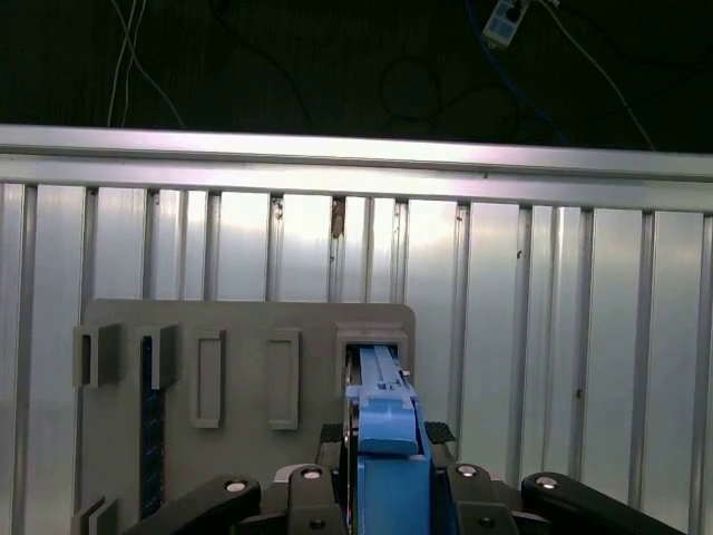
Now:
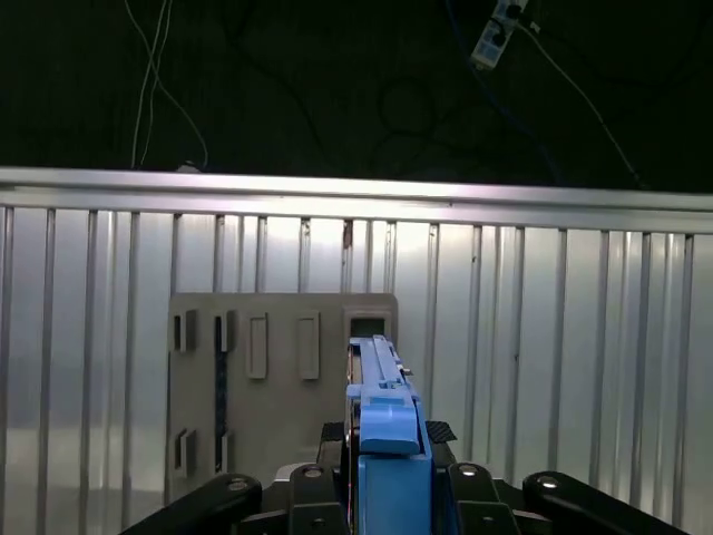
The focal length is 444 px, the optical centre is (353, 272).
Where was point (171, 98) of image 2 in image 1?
[148, 79]
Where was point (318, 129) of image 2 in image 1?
[311, 114]
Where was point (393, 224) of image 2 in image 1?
[404, 203]
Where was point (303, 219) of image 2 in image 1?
[274, 195]
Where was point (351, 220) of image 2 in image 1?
[343, 196]
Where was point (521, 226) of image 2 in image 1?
[589, 207]
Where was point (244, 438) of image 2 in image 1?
hidden
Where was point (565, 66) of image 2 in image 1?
[586, 43]
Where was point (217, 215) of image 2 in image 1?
[150, 190]
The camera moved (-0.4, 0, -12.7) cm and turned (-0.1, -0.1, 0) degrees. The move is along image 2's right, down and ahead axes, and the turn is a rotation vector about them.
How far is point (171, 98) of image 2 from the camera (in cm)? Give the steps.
Same point in image 1: (148, 79)
Lens distortion: small
Corrected for the turn = (148, 79) rotated by (0.1, 0.1, 0) degrees = (149, 78)
Shift in x = 149 - 171 = -22 px
Pixels from centre = 149 - 353 = -204 px
Depth = (focal length * move right - pixels from centre * move ahead) / shift = (444 * (-0.4) - (-204) * (-12.7)) / (-22) = (-177.6 - 2590.8) / (-22) = -2768.4 / (-22) = 125.8 cm
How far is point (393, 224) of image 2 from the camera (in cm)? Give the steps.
Same point in image 1: (404, 203)
Lens distortion: small
Corrected for the turn = (404, 203) rotated by (0.1, 0.1, 0) degrees = (405, 202)
Shift in y = 202 - 224 = -22 px
Pixels from centre = 202 - 272 = -70 px
Depth = (focal length * move down - pixels from centre * move ahead) / shift = (444 * 0 - (-70) * (-12.7)) / (-22) = (0 - 889) / (-22) = -889 / (-22) = 40.4 cm
